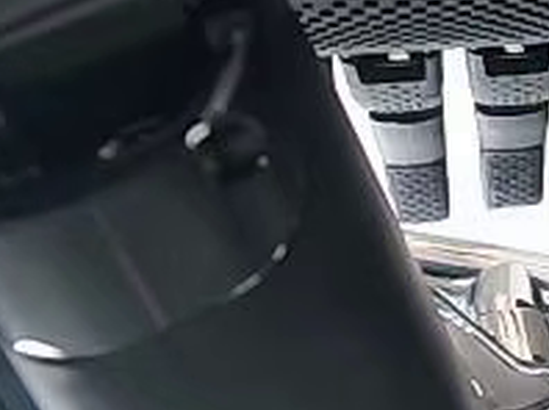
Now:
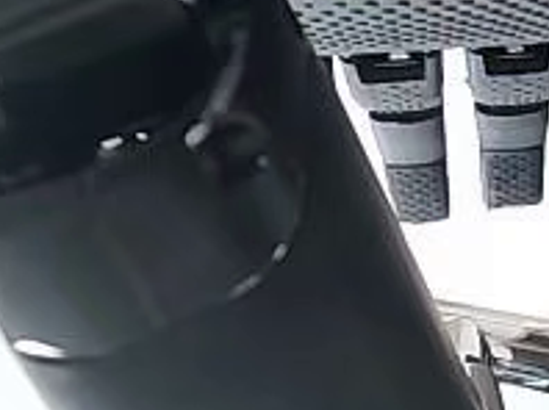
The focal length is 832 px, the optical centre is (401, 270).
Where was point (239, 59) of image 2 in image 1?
on the gripper
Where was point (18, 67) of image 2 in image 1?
on the gripper
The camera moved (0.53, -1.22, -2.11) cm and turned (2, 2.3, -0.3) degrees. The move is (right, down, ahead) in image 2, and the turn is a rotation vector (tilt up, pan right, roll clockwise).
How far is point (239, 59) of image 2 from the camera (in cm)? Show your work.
In image 1: it moves with the camera, so can't triangulate
Depth: about 5.3 cm
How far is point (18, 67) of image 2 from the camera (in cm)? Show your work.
In image 1: it moves with the camera, so can't triangulate
Depth: about 5.2 cm
